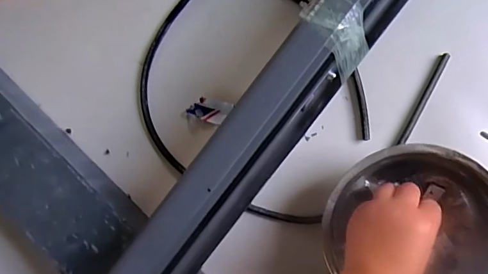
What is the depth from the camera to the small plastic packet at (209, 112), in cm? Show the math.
Edges: (185, 112), (233, 104)
True span parallel to the image plane ≈ 6.1 cm
Apparent span = sqrt((233 - 185)^2 + (112 - 104)^2) = 49 px
Focal length ≈ 380 px
Distance = focal length * true span / apparent span = 380 * 6.1 / 49 = 47.3 cm
